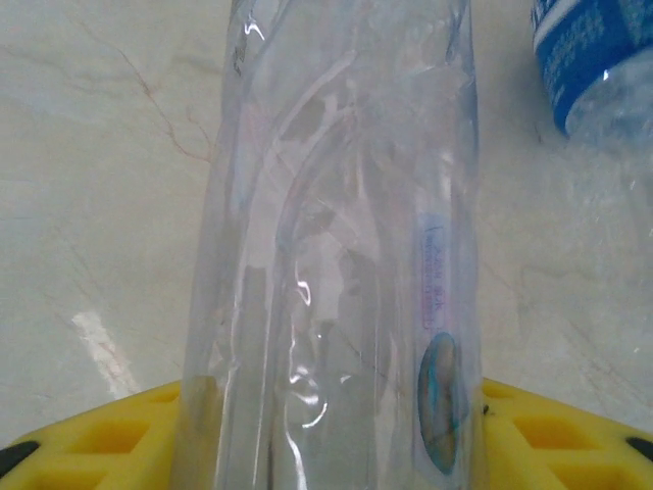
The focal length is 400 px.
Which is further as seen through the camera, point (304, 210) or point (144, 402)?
point (304, 210)

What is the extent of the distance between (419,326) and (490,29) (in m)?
0.121

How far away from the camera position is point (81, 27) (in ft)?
0.538

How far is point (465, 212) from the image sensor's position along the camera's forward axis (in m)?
0.135

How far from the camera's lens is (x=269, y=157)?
143 mm

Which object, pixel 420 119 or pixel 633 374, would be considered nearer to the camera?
pixel 633 374

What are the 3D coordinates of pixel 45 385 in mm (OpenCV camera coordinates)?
(-85, 43, 123)

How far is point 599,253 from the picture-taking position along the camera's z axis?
12.9cm

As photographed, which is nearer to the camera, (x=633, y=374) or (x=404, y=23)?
(x=633, y=374)

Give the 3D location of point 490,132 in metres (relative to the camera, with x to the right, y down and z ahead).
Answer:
(0.061, -0.041, 0.144)

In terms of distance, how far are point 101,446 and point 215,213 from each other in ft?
0.268

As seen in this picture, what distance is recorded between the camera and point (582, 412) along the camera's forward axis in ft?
0.228

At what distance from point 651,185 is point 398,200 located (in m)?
0.087

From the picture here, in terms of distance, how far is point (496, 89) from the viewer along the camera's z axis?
0.149m

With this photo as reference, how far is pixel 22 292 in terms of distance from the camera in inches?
5.18

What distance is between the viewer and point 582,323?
0.123 m
